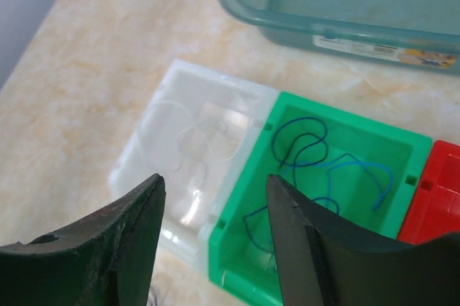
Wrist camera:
### Along the horizontal axis of the image, is the green plastic bin at (242, 270) left or right of the labelled teal container at (431, 16)?
Left

### Is it true that advancing the gripper 4 inches would make its fingertips undershoot the labelled teal container at (431, 16)?
Yes

### When the labelled teal container at (431, 16) is moved to the green plastic bin at (242, 270), is the motion up or down in the image?
Down

